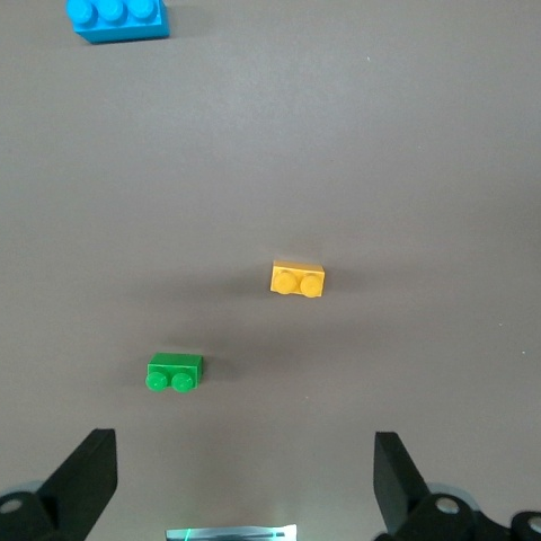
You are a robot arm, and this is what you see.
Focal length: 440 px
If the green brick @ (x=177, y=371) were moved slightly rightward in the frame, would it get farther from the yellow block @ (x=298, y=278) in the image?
no
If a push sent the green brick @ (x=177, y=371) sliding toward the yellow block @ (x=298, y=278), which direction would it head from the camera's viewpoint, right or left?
right
